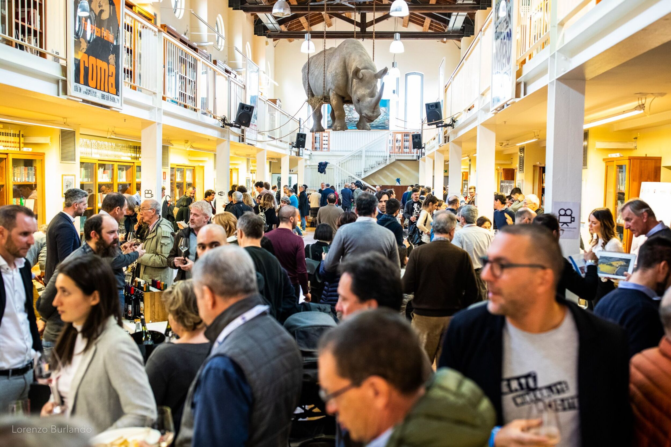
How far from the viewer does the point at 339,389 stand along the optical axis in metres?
1.20

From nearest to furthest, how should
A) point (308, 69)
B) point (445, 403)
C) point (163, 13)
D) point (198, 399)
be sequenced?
point (445, 403) → point (198, 399) → point (308, 69) → point (163, 13)

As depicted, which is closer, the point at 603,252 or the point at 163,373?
the point at 163,373

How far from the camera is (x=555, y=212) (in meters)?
5.32

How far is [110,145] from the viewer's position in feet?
40.0

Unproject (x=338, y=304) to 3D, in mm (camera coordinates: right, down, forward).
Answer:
(10, 325, 2207)

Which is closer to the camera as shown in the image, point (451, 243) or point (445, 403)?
point (445, 403)

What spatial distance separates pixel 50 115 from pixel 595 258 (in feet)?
27.4

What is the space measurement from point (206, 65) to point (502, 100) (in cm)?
664

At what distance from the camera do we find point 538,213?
7.88 metres

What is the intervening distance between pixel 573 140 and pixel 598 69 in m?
0.73

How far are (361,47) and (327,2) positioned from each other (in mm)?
3020

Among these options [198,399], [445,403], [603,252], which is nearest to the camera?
[445,403]

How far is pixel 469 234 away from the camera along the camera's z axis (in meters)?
5.16

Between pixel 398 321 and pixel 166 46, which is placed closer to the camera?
pixel 398 321

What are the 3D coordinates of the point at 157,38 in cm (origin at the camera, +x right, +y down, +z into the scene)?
(-277, -288, 852)

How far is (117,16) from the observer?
6988 millimetres

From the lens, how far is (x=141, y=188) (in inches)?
344

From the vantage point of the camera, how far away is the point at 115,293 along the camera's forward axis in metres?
2.21

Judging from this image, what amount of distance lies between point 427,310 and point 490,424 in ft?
9.25

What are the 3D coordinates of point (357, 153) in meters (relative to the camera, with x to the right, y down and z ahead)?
(1.14, -3.61, 28.30)

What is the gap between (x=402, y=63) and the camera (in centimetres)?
2892

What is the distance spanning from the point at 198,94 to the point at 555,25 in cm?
726
